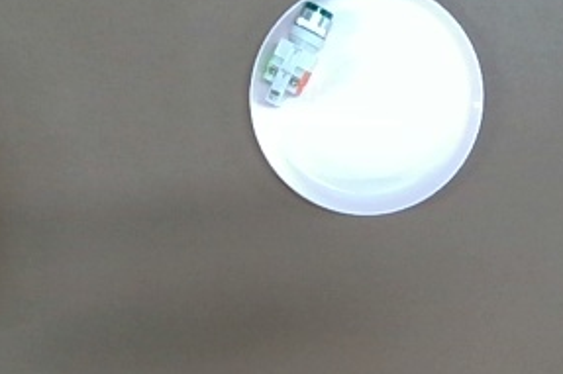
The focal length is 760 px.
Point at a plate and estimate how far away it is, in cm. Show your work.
Location: (381, 128)
Endpoints: (250, 97), (483, 97)
Span in the image = 483 - 250 = 233 px
True span ≈ 18.5 cm
Depth = focal length · true span / span in the image = 760 · 18.5 / 233 = 60.3 cm
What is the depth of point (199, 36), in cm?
61.4
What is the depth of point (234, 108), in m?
0.622
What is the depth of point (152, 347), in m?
0.661
